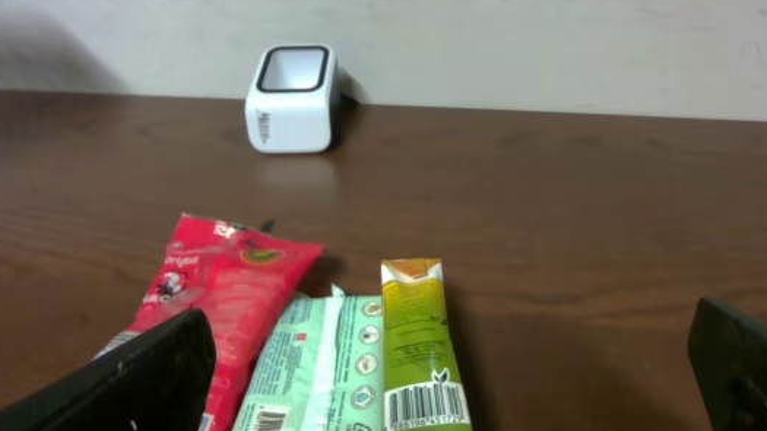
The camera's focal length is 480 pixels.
> Along the approach direction, how far must the gripper still advance to reach the scanner at 291,98? Tell me briefly.
Looks like 403 millimetres.
> In the wrist view, how should the gripper be shifted to sit in line with the green pack at 417,349? Tell me briefly.
Move 13 millimetres left and 97 millimetres down.
> Operator question: is the scanner at 291,98 on the right of the gripper? (yes/no)
no
> What is the projected distance from the fingertips to the green pack at 417,349 along the approach direction? Tell me briefly.
Estimated 96 millimetres.
